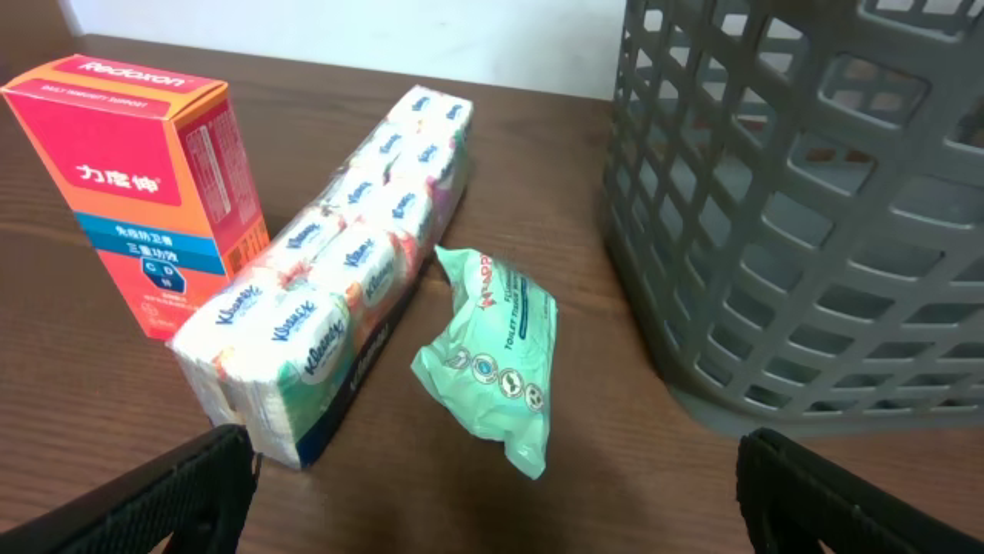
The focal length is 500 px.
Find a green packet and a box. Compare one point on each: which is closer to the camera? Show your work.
Green packet: at (483, 363), depth ≈ 22.9 cm
Box: at (131, 130), depth ≈ 18.6 cm
Depths: 18.6 < 22.9
Answer: box
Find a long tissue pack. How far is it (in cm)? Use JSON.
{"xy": [279, 345], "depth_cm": 20.0}
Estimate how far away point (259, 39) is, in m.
0.575
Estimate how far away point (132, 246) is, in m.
0.233
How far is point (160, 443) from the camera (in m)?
0.236
